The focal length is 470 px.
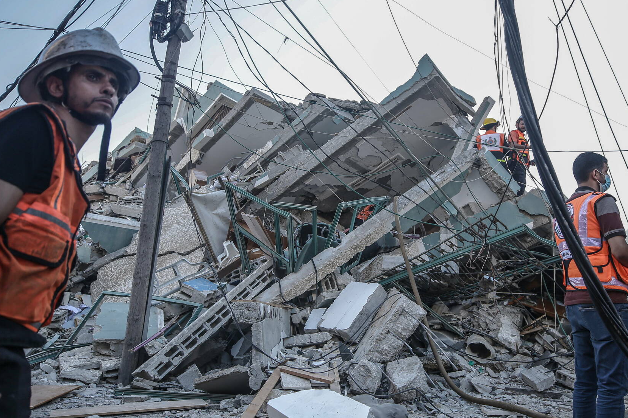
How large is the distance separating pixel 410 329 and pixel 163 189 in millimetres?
3366

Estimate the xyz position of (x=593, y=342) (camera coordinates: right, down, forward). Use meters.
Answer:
(1.47, 0.71, 2.34)

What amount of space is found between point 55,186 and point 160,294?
7581mm

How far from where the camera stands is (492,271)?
6.76 m

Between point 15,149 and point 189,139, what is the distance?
6.34 m

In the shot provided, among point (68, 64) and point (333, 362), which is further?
point (333, 362)

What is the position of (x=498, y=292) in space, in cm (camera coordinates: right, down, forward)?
(297, 134, 728)

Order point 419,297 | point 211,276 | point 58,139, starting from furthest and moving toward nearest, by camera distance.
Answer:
point 211,276, point 419,297, point 58,139

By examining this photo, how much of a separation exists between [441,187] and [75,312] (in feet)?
22.2

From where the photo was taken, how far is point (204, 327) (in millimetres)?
5873

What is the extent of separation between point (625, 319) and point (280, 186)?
30.2 feet

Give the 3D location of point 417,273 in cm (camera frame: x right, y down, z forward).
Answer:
(156, 96, 683)

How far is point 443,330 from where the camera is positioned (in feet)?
21.6

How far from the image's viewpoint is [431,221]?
8.82m

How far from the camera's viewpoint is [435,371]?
17.6 feet

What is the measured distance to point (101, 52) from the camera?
59.0 inches

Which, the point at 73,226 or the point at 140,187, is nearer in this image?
the point at 73,226

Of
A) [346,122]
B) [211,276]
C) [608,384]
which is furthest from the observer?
[346,122]

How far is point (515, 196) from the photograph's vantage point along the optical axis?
27.3 ft

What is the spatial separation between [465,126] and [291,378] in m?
7.17

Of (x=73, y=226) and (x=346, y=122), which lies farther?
(x=346, y=122)

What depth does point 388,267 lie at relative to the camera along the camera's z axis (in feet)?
23.0

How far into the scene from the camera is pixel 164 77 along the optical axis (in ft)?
20.6
